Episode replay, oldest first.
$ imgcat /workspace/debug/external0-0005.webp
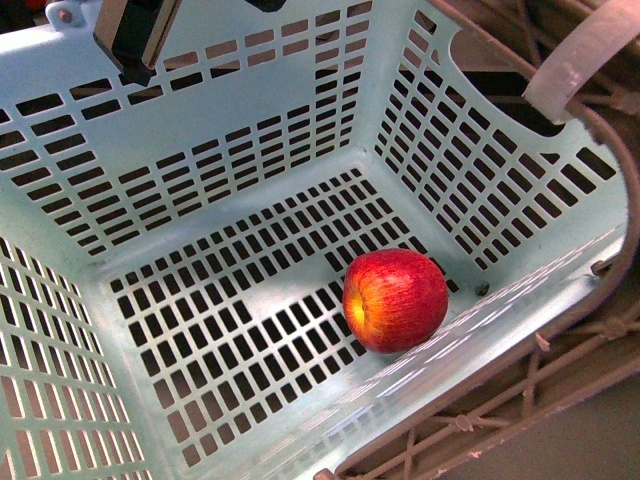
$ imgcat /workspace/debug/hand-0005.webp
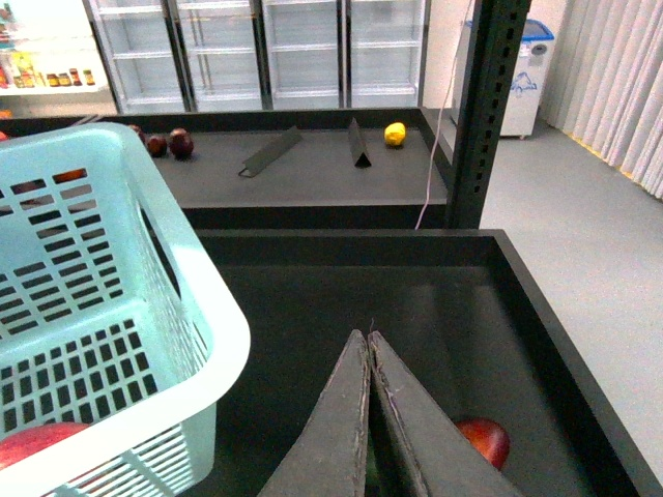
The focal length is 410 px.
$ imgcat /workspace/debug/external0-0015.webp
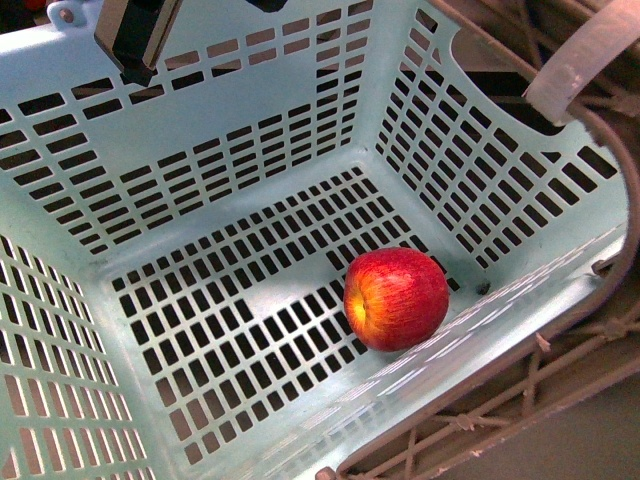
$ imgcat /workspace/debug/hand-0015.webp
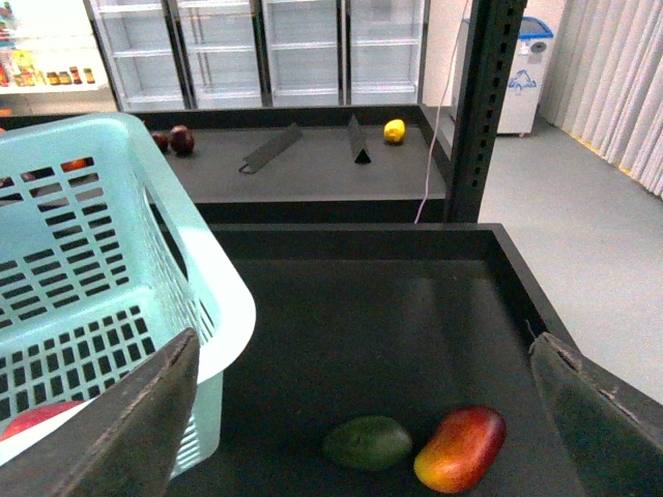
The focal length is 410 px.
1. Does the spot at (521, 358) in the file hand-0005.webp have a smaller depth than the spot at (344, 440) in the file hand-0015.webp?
no
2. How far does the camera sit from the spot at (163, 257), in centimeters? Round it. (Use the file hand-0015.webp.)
approximately 32 cm
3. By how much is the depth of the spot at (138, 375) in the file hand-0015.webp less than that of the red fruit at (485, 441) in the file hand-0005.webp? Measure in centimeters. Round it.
36 cm
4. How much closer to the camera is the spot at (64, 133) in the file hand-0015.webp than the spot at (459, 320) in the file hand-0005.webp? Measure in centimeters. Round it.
34 cm
